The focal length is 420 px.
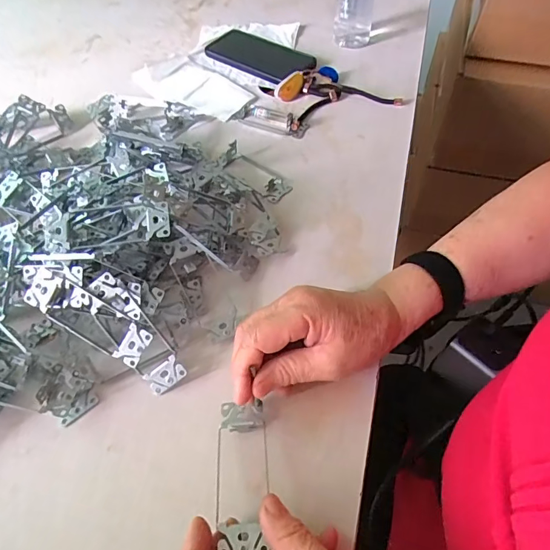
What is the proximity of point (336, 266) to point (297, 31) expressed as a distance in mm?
448

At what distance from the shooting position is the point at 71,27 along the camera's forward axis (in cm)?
69.9

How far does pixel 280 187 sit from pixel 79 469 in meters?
0.330

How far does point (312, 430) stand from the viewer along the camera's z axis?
1.087 feet

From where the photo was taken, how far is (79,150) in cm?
52.0

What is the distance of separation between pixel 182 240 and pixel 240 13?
51.1cm

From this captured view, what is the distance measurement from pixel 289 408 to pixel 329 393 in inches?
1.42

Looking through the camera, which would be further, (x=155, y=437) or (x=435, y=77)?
(x=435, y=77)

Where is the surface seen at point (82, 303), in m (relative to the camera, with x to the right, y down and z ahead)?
(-0.158, 0.023, 0.341)

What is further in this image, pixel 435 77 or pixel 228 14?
pixel 435 77

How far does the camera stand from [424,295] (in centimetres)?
32.6

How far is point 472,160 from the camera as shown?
2.800 feet

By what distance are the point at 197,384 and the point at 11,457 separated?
0.150 meters

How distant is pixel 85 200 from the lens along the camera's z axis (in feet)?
1.279

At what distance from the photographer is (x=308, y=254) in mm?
422

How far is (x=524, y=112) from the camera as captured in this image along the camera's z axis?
2.473ft

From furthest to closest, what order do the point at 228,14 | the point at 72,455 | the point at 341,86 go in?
the point at 228,14
the point at 341,86
the point at 72,455

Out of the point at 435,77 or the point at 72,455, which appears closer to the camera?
the point at 72,455

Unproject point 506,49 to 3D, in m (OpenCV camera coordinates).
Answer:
(0.388, -0.377, 0.697)

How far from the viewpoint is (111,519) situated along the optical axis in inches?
11.70

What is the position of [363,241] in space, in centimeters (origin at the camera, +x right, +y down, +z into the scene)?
(9.2, -3.5, 43.2)

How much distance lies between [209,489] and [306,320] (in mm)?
145

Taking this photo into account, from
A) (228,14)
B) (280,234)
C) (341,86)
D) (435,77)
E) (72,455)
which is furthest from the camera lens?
(435,77)
